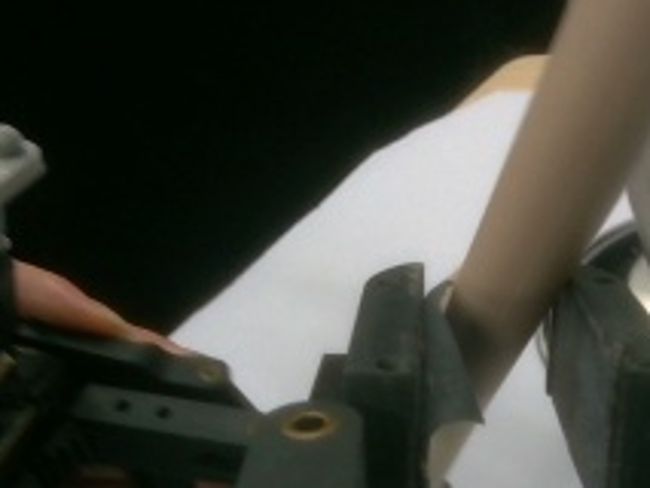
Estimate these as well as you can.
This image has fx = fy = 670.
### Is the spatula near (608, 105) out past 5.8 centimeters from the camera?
Yes.

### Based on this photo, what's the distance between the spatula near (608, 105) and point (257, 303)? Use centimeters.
42.0 centimeters.

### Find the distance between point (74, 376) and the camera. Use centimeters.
17.5 centimeters.

